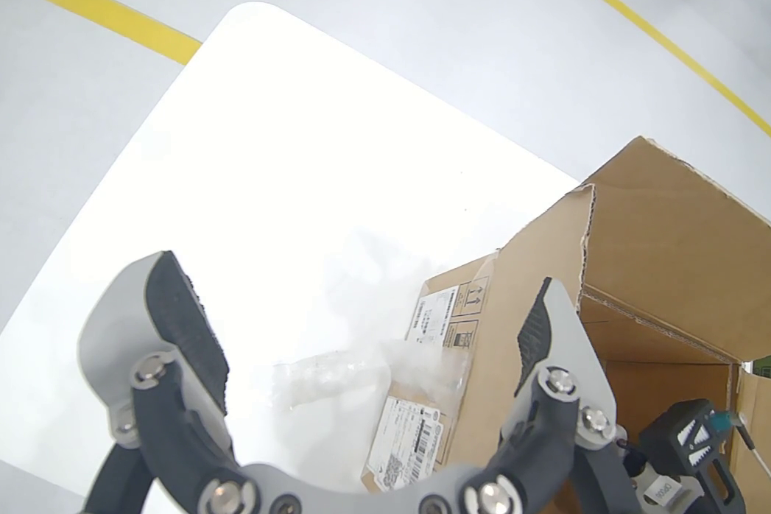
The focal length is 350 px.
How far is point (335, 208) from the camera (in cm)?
43.2
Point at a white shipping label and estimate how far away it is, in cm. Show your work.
Pixel: (434, 310)
Opposite edges: (423, 343), (439, 291)
Size in the image = √((439 - 423)² + (343 - 291)²) = 54 px
Physical size ≈ 5.8 cm
Depth = focal length × physical size / size in the image = 350 × 5.8 / 54 = 37.6 cm
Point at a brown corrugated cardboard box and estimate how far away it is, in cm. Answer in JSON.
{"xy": [683, 286], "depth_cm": 26.7}
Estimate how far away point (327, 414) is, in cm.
38.1
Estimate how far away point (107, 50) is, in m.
0.979
